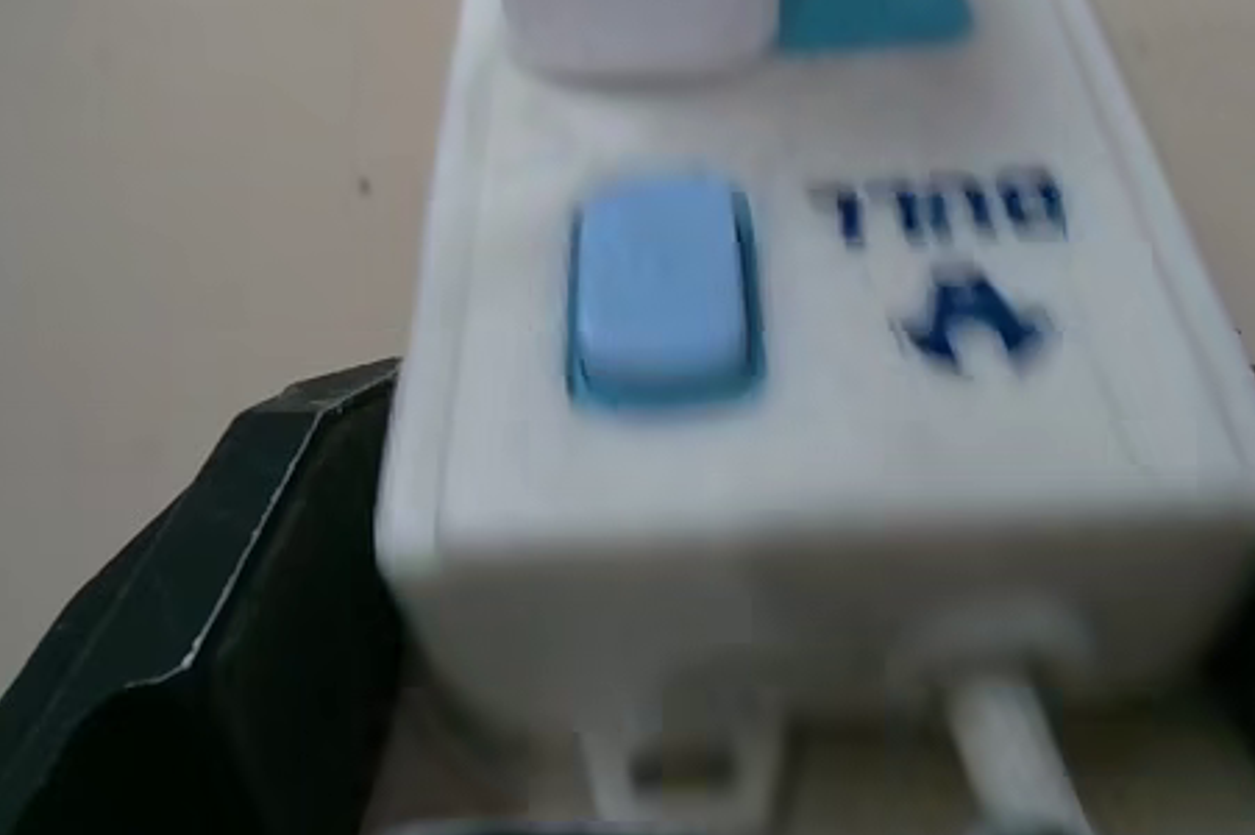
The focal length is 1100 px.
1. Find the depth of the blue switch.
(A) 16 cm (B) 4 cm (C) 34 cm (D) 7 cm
D
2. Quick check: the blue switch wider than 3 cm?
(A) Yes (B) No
B
